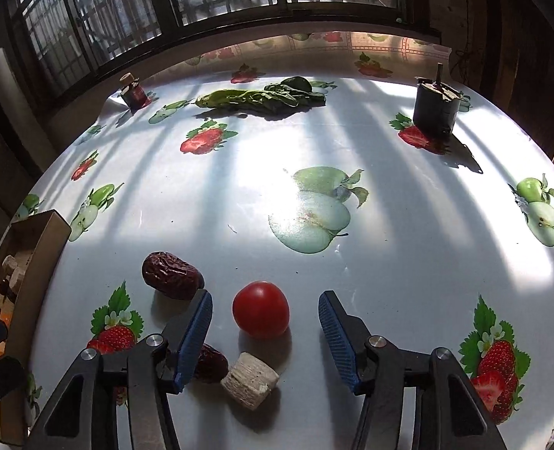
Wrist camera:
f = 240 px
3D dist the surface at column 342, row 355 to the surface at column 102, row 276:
0.20 meters
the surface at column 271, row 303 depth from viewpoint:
0.11 meters
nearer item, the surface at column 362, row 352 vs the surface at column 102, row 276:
the surface at column 362, row 352
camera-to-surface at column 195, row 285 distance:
0.13 meters
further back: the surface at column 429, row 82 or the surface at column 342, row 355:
the surface at column 429, row 82
